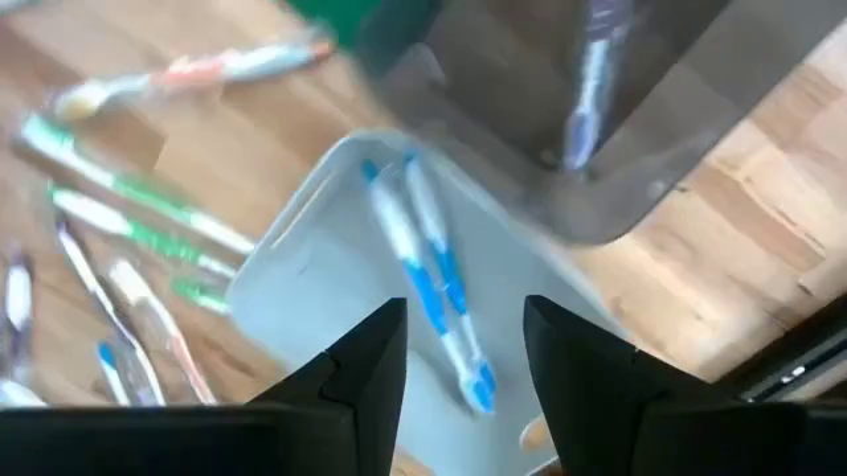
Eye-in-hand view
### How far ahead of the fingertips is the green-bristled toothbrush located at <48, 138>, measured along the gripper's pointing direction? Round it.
About 19 cm

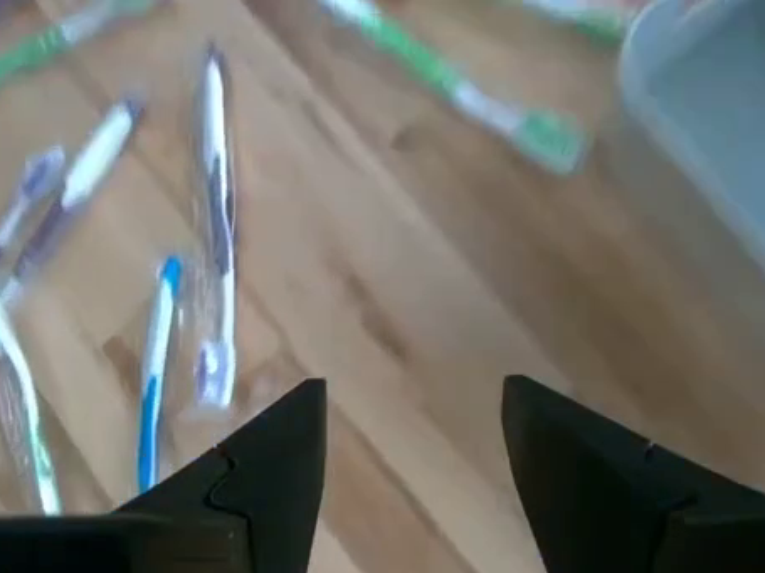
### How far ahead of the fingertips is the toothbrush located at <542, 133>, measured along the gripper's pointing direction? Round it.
About 16 cm

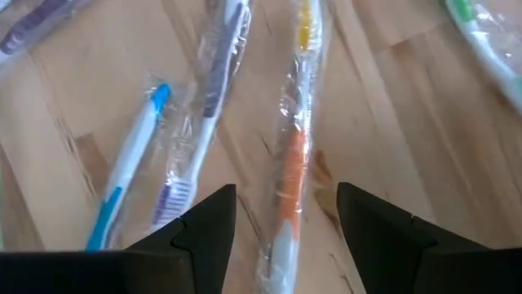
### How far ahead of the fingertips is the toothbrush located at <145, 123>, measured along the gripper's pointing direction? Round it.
About 4 cm

